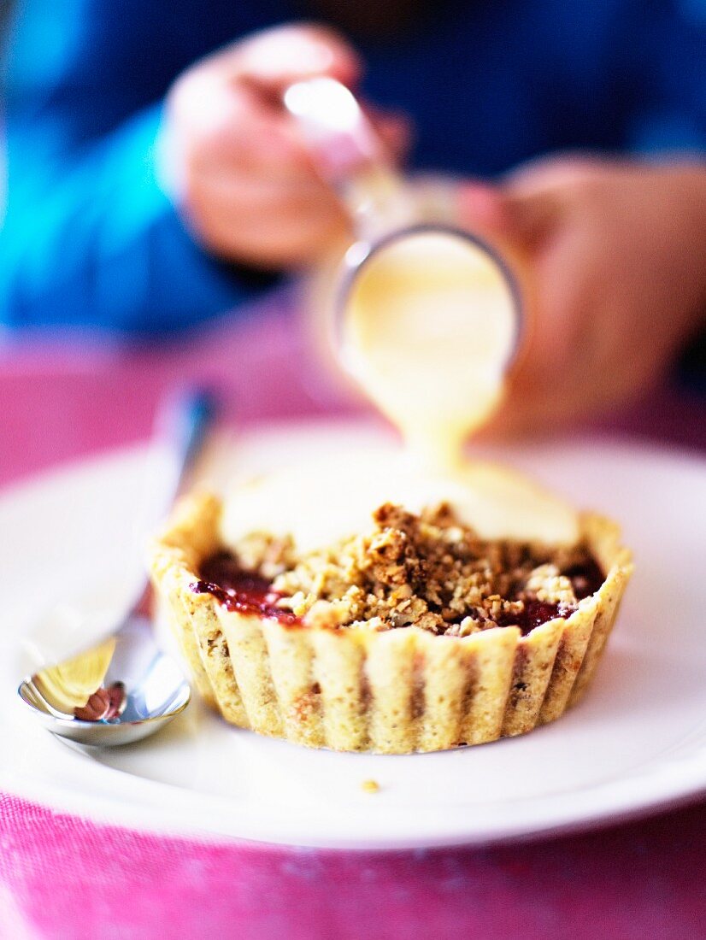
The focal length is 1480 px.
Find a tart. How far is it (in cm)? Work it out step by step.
Location: (387, 624)
Edge pixels: (169, 620), (609, 631)
Size in the image = sqrt((609 - 169)^2 + (631 - 620)^2) = 440 px
Real size: about 9.9 cm
Distance = focal length * real size / size in the image = 1480 * 9.9 / 440 = 33.3 cm
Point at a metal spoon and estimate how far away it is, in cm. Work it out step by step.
Location: (130, 652)
Edge pixels: (91, 743), (206, 393)
Size in the image = sqrt((206 - 91)^2 + (743 - 393)^2) = 368 px
Real size: about 8.4 cm
Distance = focal length * real size / size in the image = 1480 * 8.4 / 368 = 33.8 cm
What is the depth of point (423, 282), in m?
0.417
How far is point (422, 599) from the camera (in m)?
0.337
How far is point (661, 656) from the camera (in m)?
0.361
